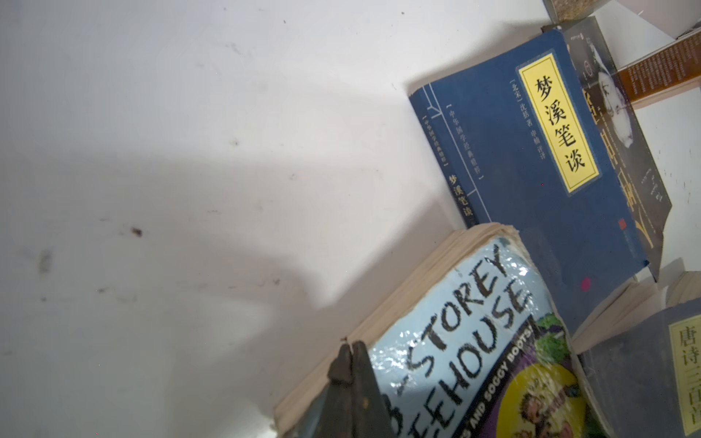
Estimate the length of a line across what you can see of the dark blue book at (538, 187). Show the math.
Physical span ≈ 18.8 cm
Edge pixels: (484, 62), (592, 311)
Span in the image = √((592 - 484)² + (311 - 62)²) = 271 px
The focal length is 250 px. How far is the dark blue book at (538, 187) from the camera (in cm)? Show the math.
Depth = focal length × physical span / span in the image = 250 × 18.8 / 271 = 17.3 cm
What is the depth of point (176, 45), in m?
0.10
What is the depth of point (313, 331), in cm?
11.1
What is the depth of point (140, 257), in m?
0.09
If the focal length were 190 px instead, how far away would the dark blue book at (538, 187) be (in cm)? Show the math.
Depth = focal length × physical span / span in the image = 190 × 18.8 / 271 = 13.2 cm
